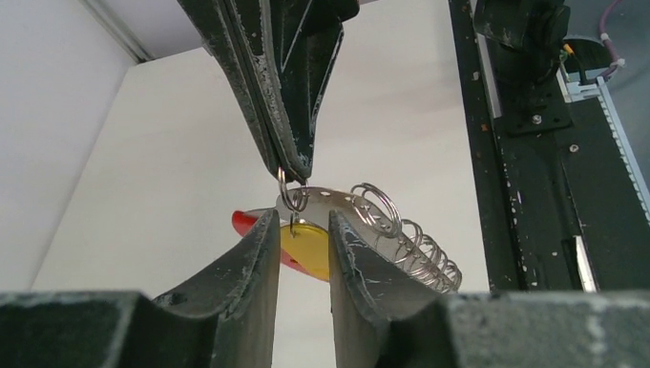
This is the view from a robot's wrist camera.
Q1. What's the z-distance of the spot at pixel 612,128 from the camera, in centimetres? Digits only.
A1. 47.3

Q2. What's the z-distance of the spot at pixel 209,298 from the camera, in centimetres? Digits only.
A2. 7.3

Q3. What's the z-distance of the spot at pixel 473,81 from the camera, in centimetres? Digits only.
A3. 59.0

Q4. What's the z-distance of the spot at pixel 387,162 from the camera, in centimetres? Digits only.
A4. 55.6

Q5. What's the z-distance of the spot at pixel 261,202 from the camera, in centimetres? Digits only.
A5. 59.3

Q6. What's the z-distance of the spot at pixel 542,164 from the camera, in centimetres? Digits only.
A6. 48.0

